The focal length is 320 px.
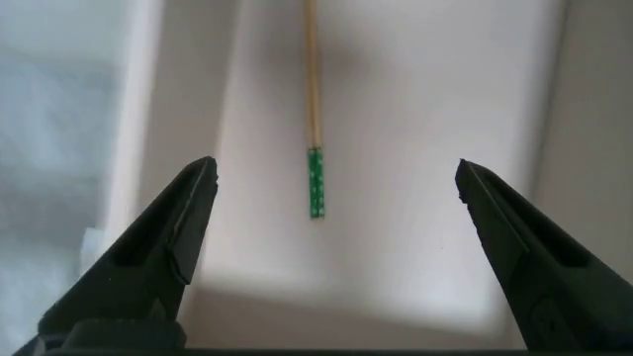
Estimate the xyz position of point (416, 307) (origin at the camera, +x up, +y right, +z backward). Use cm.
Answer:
(-13.7, 10.9, -34.0)

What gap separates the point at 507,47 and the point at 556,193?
0.494 ft

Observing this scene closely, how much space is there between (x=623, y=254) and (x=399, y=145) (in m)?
0.19

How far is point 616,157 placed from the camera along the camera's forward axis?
226 millimetres

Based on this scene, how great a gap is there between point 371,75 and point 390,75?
0.02m

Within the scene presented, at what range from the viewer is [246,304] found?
338 millimetres

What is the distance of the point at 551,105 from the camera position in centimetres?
30.8

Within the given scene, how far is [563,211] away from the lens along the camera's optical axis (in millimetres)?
272

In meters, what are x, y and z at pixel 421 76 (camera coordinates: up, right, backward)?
(0.104, 0.110, -0.327)

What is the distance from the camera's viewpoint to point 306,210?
1.129ft

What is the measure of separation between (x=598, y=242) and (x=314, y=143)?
24.5 cm

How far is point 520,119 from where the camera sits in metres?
0.33

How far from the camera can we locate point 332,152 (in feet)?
1.11

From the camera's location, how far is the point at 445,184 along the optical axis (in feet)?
1.11
